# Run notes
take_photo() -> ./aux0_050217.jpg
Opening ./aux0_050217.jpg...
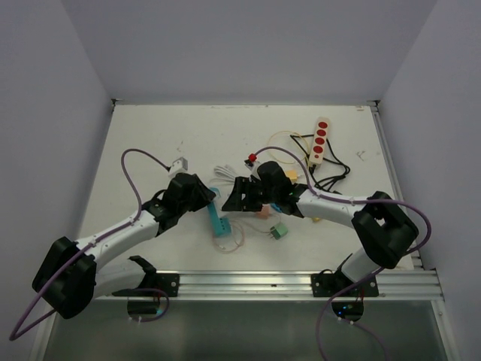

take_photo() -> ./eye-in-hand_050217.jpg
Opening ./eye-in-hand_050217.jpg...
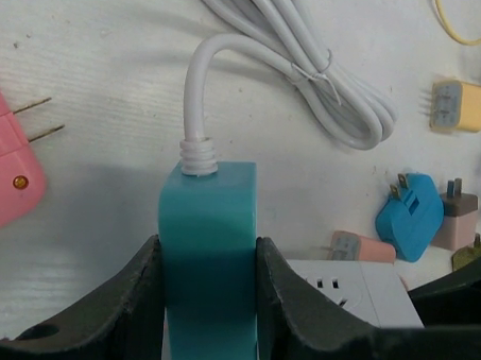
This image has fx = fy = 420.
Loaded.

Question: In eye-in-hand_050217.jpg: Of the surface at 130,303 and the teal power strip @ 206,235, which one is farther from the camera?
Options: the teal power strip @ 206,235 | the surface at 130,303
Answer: the teal power strip @ 206,235

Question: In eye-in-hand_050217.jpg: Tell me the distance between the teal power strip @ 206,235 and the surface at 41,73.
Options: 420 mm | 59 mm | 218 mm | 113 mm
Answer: 113 mm

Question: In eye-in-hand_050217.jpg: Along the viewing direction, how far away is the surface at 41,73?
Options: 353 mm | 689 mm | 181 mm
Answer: 181 mm

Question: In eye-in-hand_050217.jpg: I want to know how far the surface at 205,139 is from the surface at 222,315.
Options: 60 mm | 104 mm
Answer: 60 mm

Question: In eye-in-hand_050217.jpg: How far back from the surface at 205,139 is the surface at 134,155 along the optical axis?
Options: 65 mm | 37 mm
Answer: 65 mm

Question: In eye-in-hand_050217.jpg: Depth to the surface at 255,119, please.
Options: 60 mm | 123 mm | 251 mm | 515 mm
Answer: 251 mm

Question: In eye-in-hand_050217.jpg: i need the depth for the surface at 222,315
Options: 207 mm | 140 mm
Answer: 140 mm

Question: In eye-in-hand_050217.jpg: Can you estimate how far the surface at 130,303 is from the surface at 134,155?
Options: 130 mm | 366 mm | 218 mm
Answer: 130 mm

